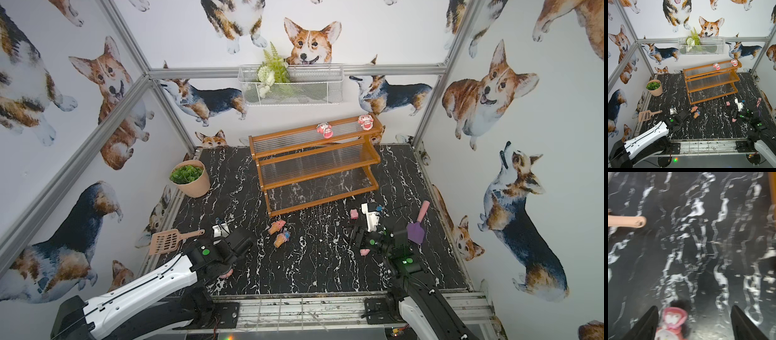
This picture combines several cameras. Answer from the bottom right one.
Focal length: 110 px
Quick one: fingertip distance to the pink-and-white doll figurine seen at x=672, y=322?
A: 0.026 m
B: 0.076 m
C: 0.045 m
D: 0.128 m
-> B
